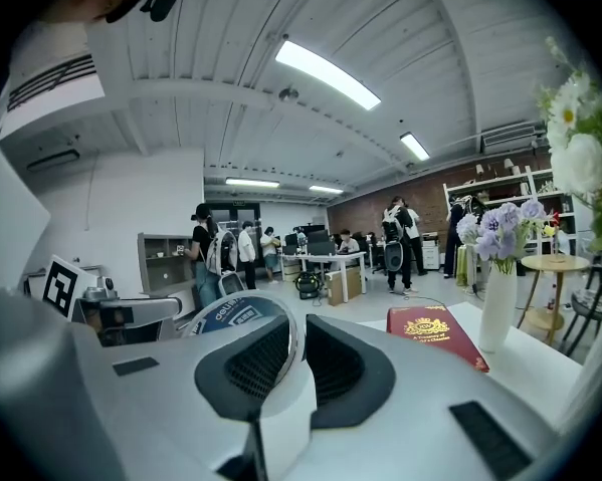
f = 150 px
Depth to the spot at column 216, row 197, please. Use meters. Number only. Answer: 3.91
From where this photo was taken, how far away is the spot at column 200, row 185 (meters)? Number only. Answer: 2.12
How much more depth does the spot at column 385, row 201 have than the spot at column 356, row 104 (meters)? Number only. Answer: 2.57
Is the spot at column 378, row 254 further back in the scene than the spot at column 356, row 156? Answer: Yes.
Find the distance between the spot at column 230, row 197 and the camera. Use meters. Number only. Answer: 4.11
